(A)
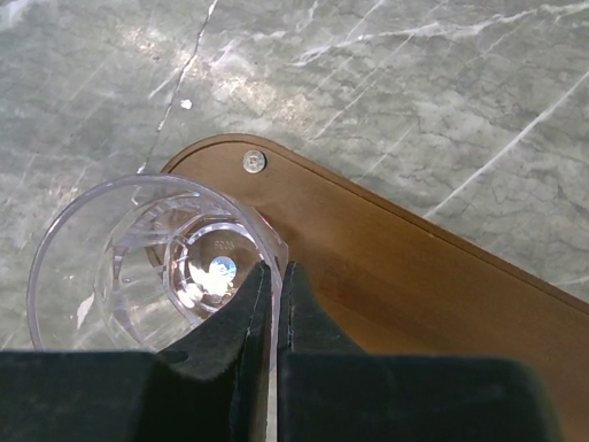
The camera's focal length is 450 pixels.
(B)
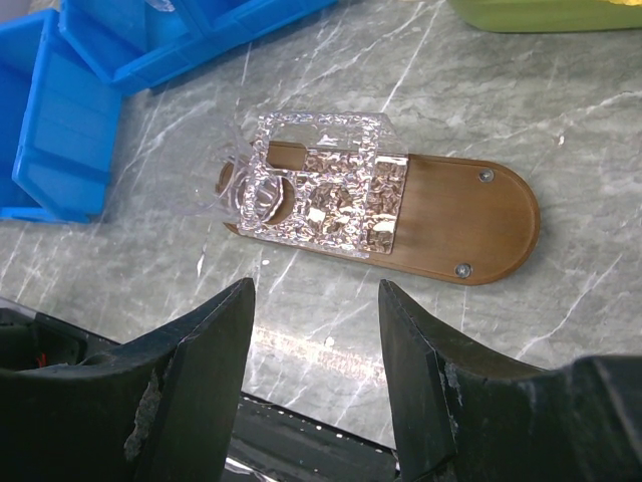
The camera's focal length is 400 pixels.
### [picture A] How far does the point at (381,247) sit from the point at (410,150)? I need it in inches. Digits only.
2.3

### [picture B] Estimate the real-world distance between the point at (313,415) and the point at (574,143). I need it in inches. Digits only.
12.9

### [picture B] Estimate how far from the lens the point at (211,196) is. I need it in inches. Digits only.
17.6

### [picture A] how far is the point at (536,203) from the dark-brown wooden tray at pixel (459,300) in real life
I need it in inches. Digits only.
2.8

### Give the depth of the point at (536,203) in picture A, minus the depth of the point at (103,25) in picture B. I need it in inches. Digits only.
-9.2

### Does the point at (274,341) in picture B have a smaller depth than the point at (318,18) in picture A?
no

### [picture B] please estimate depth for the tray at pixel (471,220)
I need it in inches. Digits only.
12.2

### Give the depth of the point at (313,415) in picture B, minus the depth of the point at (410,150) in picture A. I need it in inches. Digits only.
4.7

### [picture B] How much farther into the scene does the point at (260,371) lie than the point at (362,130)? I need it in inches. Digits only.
5.0

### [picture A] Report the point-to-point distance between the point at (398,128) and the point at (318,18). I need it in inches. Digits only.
3.0

